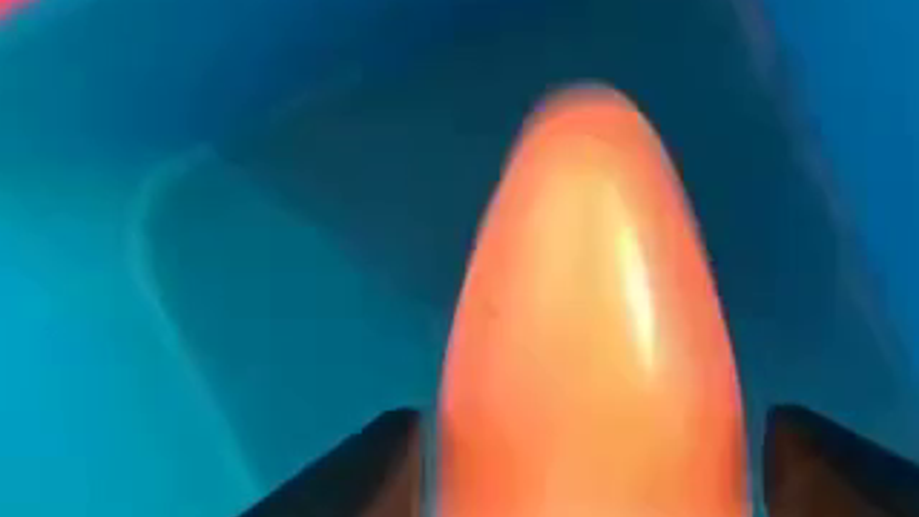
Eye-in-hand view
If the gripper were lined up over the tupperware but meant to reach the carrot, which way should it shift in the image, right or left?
Right.
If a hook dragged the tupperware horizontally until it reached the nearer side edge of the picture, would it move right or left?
Left.
